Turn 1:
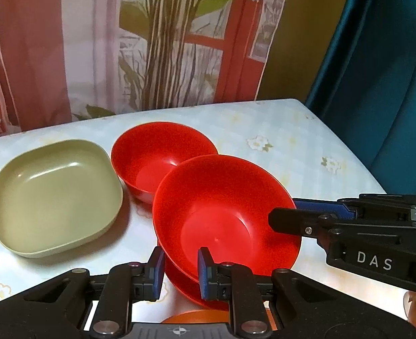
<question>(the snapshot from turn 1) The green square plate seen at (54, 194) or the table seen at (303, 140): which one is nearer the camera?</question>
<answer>The green square plate</answer>
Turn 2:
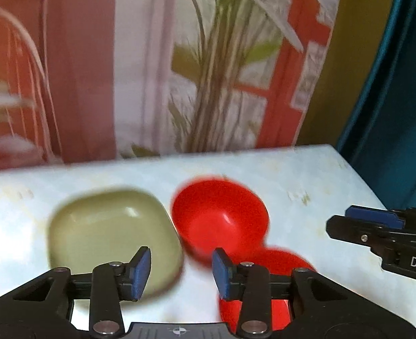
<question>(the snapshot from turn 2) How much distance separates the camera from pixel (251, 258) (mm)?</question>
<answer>244mm</answer>
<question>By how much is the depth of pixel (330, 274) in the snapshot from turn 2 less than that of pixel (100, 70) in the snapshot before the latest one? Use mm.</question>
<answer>87mm</answer>
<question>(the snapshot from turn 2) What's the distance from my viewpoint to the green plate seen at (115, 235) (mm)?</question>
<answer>285mm</answer>
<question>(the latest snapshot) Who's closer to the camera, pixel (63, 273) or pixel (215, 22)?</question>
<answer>Pixel (63, 273)</answer>
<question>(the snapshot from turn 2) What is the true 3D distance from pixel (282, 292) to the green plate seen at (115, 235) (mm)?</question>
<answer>245mm</answer>
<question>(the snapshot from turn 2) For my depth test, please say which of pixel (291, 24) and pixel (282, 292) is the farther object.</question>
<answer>Pixel (291, 24)</answer>
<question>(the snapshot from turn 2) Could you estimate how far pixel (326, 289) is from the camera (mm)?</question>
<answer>76mm</answer>
